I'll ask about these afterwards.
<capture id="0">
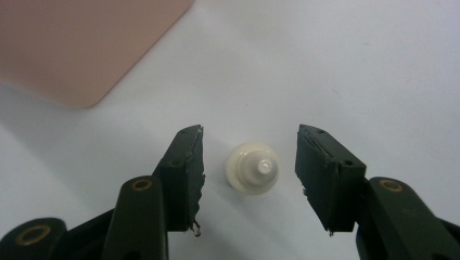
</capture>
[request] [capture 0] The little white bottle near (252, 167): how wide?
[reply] 4.1 centimeters
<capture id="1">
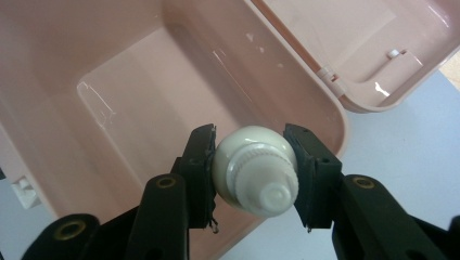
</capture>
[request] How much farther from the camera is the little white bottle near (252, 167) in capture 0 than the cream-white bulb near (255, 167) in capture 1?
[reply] 10.8 centimeters
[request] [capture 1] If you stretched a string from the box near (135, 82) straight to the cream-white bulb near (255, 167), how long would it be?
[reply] 22.8 centimeters
